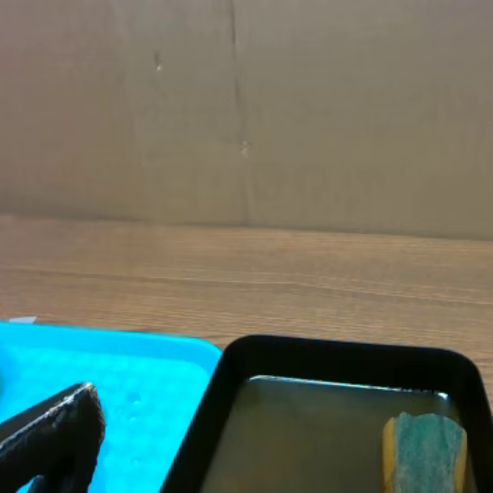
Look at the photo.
What lateral offset do the fingertips have to make up to be aligned with the black tray at [412, 370]?
77 mm to the right.
Ignoring left-right and up-down, how far ahead of the fingers along the tool axis is the black tray at [412, 370]?
202 mm.
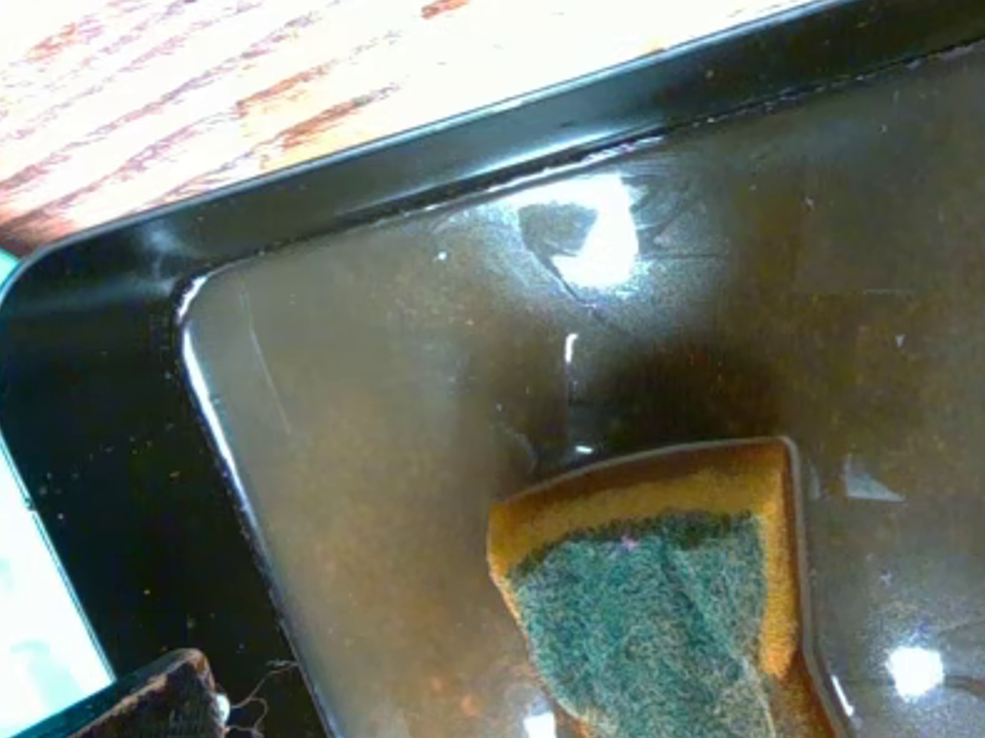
What lateral offset do the fingertips have to make up to be aligned with the sponge at [644, 549]?
7 mm to the right.
Ignoring left-right and up-down, how far ahead of the fingers along the tool axis is the sponge at [644, 549]?
35 mm.
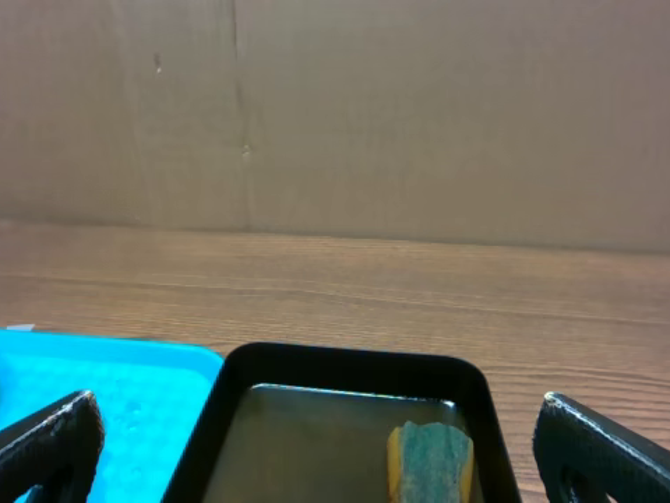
What lateral offset do the fingertips have to make up to be aligned with the black tray at [309, 404]?
6 mm to the left.
Ignoring left-right and up-down, how far ahead of the fingers along the tool axis is the black tray at [309, 404]?
195 mm.
